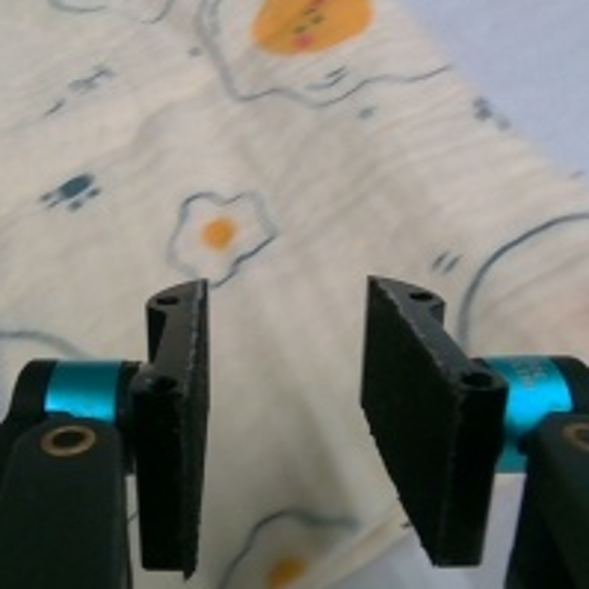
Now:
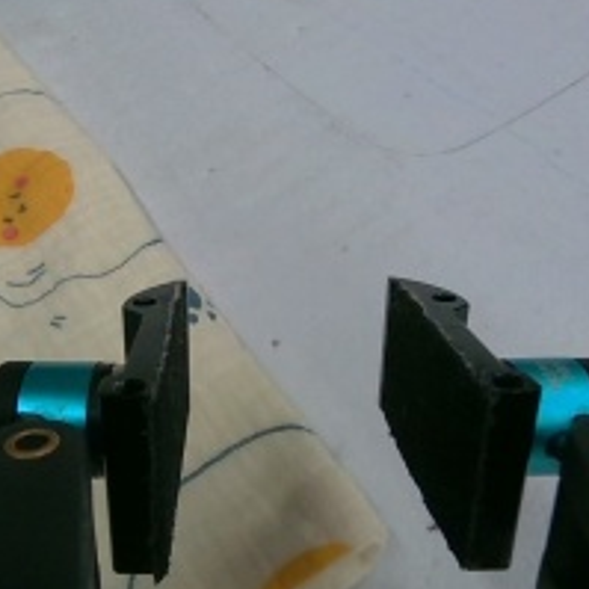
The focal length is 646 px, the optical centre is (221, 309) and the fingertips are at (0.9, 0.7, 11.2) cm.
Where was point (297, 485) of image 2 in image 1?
out of view
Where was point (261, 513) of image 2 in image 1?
[574, 287]
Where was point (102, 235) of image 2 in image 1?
[399, 52]
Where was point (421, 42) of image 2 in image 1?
out of view
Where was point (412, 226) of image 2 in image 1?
out of view
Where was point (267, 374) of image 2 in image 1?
[563, 175]
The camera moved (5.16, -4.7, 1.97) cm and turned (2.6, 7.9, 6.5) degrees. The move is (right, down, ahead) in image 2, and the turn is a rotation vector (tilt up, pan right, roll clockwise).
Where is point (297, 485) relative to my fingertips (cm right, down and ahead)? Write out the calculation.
In image 1: out of view, so can't triangulate
Estimated depth ≈ 14.2 cm
Right of the camera = (x - centre x) * depth / focal length = (297 - 221) * 14.2 / 646 = 1.7 cm
Down from the camera = (y - centre y) * depth / focal length = (485 - 309) * 14.2 / 646 = 3.9 cm
From the fingertips = (right, down, depth) - fingertips = (1.7, 3.9, 14.2) - (0.9, 0.7, 11.2) = (0.8, 3.2, 3.0) cm
Between the fingers? no
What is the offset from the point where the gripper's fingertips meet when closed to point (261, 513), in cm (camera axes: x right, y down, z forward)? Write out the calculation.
In image 1: (574, 287)
Lens distortion: small
Without the rotation = (574, 287) rotated by (-2.6, -7.9, -6.5) degrees = (463, 284)
Parallax in y = 284 - 513 = -229 px
Pixels from centre = 284 - 309 = -25 px
Depth = (focal length * move down - pixels from centre * move ahead) / parallax = (646 * (-4.7) - (-25) * 1.97) / (-229) = (-3036.2 - (-49.25)) / (-229) = -2986.95 / (-229) = 13.0 cm
Right of the camera = (x - centre x) * depth / focal length = (261 - 221) * 13.0 / 646 = 0.8 cm
Down from the camera = (y - centre y) * depth / focal length = (513 - 309) * 13.0 / 646 = 4.1 cm
From the fingertips = (right, down, depth) - fingertips = (0.8, 4.1, 13.0) - (0.9, 0.7, 11.2) = (-0.1, 3.4, 1.8) cm
Between the fingers? no
